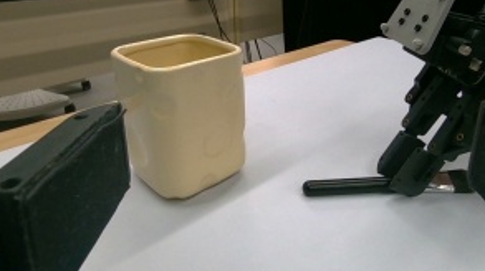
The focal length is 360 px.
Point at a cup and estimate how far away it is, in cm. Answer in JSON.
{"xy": [184, 114], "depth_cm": 24.7}
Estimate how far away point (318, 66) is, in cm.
57.6
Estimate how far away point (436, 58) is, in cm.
25.7
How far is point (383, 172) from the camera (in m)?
0.29
